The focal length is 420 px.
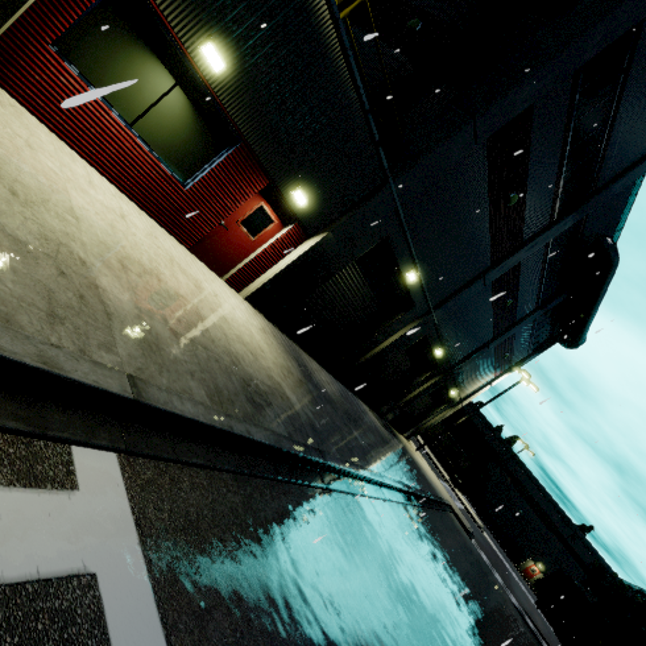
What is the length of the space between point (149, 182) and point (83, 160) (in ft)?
4.15

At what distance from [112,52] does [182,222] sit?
325 centimetres

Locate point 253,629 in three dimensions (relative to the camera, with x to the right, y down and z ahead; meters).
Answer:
(-0.61, 2.70, 3.53)

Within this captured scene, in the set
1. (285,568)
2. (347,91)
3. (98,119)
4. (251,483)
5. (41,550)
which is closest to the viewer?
(41,550)

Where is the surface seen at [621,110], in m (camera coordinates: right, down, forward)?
(9.46, -6.74, 14.52)

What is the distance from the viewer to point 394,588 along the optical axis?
25.1ft

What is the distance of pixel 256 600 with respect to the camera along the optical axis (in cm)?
382

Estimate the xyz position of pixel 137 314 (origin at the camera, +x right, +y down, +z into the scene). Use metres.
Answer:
(-2.25, -0.10, 4.99)

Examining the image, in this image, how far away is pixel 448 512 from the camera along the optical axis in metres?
27.1

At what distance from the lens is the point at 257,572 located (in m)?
4.14

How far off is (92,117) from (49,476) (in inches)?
251

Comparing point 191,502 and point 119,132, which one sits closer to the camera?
point 191,502

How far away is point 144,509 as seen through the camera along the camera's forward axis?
3.32 meters

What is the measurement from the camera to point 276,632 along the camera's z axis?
3776 millimetres

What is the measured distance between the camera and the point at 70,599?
230cm

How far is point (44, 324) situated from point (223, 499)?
2548 millimetres

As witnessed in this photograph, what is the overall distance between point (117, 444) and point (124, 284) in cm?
248

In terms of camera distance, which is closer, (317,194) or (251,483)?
(251,483)

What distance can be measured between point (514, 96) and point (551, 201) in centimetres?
654

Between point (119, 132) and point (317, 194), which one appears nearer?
point (119, 132)

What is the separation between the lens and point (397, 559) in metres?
9.08

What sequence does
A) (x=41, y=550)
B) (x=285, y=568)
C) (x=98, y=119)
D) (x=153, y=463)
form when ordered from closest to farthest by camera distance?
(x=41, y=550) < (x=153, y=463) < (x=285, y=568) < (x=98, y=119)

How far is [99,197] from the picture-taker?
6.57m
